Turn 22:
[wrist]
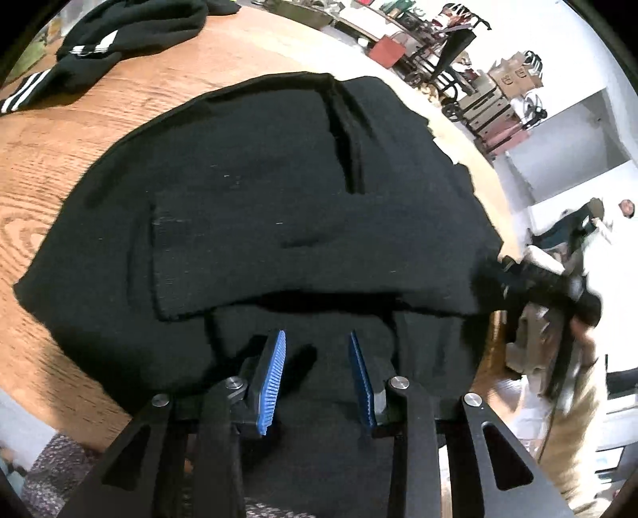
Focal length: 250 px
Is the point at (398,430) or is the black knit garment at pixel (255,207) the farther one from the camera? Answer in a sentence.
Seen from the camera, of the point at (398,430) and the black knit garment at pixel (255,207) the further one is the black knit garment at pixel (255,207).
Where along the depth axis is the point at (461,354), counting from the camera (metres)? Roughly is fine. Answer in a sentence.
The point at (461,354) has a depth from the camera of 0.25 meters.
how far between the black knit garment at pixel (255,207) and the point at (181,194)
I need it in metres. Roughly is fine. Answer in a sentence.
Measured in 3D, the distance from the black knit garment at pixel (255,207) to the point at (181,194) is 0.05 meters.
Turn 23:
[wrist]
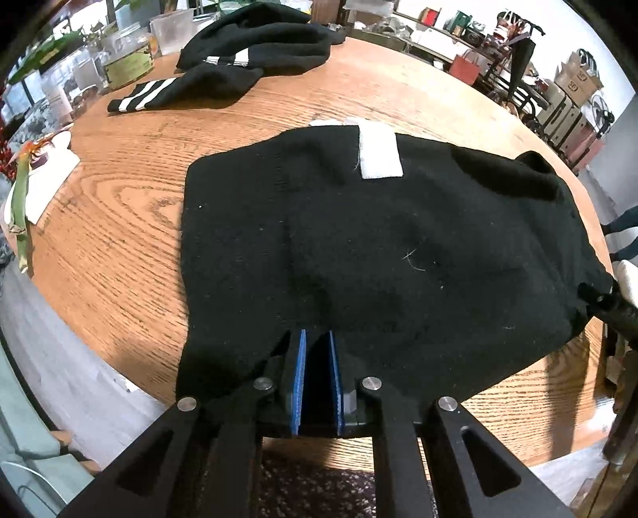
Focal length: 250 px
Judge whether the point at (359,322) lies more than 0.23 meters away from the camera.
No
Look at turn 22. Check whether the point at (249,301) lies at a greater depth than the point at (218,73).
No
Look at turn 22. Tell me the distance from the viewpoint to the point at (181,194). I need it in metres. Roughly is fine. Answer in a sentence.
In camera coordinates, the point at (181,194) has a depth of 0.14 meters.
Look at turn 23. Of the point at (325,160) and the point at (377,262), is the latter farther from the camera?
No
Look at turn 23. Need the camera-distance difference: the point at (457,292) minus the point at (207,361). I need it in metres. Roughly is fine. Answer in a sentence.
The depth gap between the point at (207,361) and the farther point at (457,292) is 0.02 meters.
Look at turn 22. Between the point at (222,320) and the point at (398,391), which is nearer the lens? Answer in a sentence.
Out of the point at (398,391) and the point at (222,320), closest to the camera is the point at (398,391).
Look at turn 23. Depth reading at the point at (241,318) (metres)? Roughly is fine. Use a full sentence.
The distance between the camera and the point at (241,318) comes out to 0.13 meters.
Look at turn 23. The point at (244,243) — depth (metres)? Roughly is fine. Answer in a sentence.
Seen from the camera, the point at (244,243) lies at a depth of 0.14 meters.
